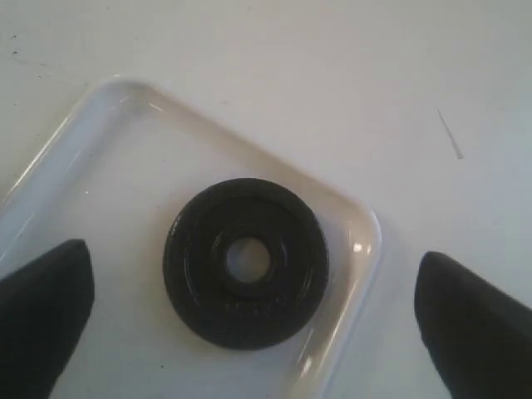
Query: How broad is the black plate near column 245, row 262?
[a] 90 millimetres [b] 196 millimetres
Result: a
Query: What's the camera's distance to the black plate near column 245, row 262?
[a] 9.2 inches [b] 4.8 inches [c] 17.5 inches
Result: a
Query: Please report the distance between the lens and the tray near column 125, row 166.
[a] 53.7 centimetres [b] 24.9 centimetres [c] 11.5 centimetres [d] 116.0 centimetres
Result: b
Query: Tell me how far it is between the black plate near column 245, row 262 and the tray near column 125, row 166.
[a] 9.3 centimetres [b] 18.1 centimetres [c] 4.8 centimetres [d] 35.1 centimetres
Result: a
